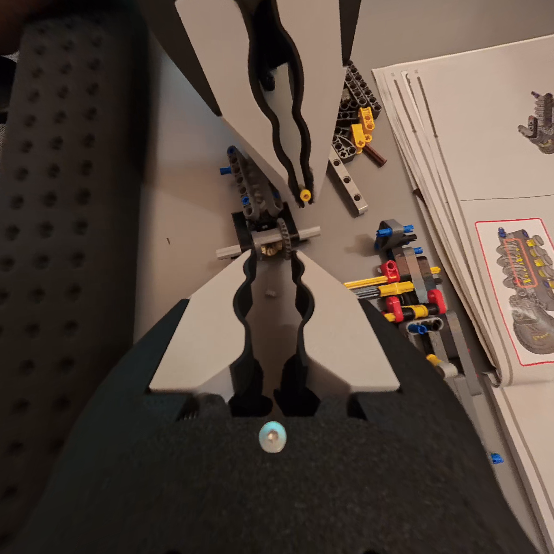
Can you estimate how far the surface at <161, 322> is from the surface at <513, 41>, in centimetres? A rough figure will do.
The distance is about 36 cm.

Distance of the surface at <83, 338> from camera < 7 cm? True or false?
false

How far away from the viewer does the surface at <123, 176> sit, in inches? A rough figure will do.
The depth is 6 in.

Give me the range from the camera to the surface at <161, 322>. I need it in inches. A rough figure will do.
It's about 3 in away.

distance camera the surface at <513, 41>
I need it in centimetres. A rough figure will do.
21 cm, roughly.

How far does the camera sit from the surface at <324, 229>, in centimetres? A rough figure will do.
That's 18 cm.

